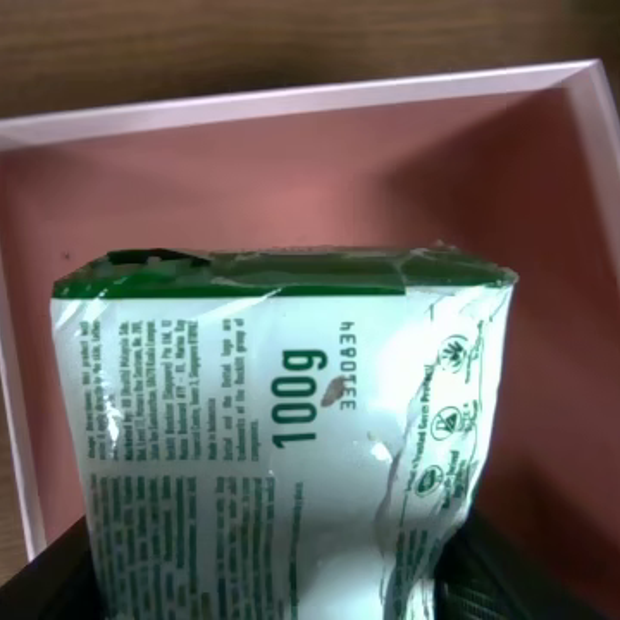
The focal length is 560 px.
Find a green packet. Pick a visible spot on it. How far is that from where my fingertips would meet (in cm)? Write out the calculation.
Where the fingertips would meet: at (281, 508), depth ≈ 9.5 cm
Green packet: at (279, 376), depth ≈ 6.3 cm
Ahead = object depth − fingertip depth = 6.3 − 9.5 = -3.2 cm
Right of the fingertips ≈ 0.0 cm
Down from the fingertips ≈ -2.6 cm
Distance = √(ahead² + right² + down²) = √((-3.2)² + 0.0² + (-2.6)²) = 4.1 cm
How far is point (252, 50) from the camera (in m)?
0.262
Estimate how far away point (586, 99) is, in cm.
18.3
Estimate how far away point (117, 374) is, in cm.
6.2
